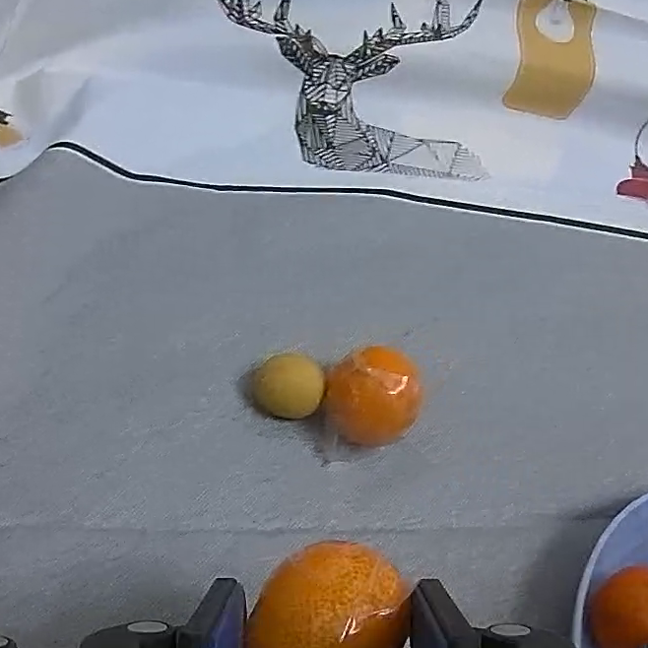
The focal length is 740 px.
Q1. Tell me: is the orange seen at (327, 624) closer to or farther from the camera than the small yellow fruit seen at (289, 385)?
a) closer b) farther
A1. a) closer

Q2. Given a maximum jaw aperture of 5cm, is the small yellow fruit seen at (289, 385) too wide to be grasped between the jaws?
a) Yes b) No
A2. b) No

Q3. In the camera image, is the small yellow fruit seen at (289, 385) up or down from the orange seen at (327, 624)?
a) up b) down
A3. a) up

